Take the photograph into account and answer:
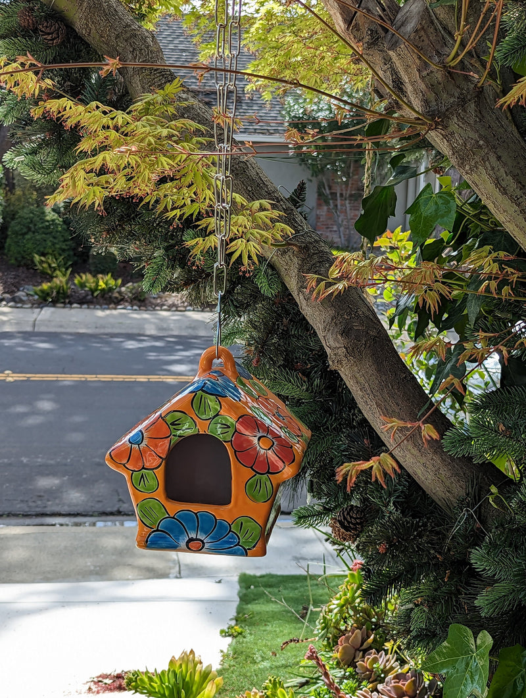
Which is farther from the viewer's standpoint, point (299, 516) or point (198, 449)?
point (299, 516)

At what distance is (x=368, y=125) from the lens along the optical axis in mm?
1600

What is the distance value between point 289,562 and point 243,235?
2933 mm

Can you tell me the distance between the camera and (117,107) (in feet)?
6.06

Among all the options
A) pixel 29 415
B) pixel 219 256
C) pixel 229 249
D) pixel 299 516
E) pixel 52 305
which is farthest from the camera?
pixel 52 305

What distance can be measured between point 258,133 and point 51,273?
4496 millimetres

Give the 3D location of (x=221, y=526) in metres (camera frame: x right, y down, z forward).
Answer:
(-0.08, 0.36, 1.35)

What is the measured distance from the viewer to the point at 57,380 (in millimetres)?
7754

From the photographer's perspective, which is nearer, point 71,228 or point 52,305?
point 71,228

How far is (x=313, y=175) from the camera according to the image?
13.8 meters

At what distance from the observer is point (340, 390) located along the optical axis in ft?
6.29

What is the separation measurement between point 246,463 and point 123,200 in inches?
37.2

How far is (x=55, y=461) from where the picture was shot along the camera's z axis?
561 centimetres

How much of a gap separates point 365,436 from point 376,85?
0.92 m

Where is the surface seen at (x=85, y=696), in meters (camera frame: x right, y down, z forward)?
(-0.74, 1.44, 2.73)

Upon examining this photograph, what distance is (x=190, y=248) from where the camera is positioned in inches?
73.5

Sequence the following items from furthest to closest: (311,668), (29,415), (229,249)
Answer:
1. (29,415)
2. (311,668)
3. (229,249)

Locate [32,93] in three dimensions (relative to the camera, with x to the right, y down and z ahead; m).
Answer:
(-0.56, -0.63, 1.61)

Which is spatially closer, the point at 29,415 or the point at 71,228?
the point at 71,228

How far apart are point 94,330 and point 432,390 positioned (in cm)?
922

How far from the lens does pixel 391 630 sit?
203cm

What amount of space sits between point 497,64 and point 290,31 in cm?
135

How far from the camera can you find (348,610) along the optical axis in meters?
2.85
